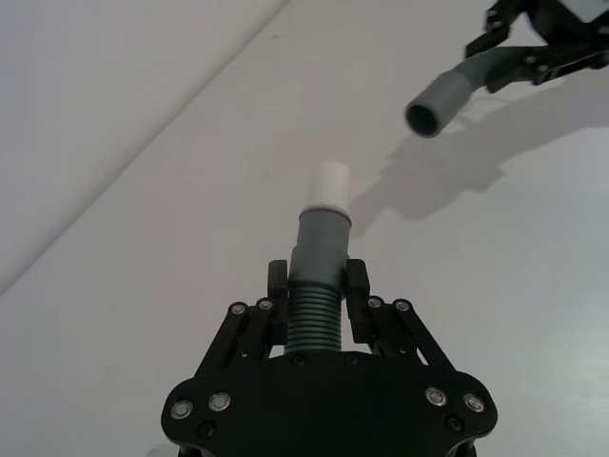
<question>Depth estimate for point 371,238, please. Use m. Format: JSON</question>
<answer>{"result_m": 0.315}</answer>
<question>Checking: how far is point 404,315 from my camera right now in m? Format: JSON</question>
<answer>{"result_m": 0.142}</answer>
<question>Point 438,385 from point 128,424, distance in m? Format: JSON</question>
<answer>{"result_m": 0.205}</answer>
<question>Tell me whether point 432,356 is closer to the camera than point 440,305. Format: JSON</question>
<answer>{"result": true}</answer>
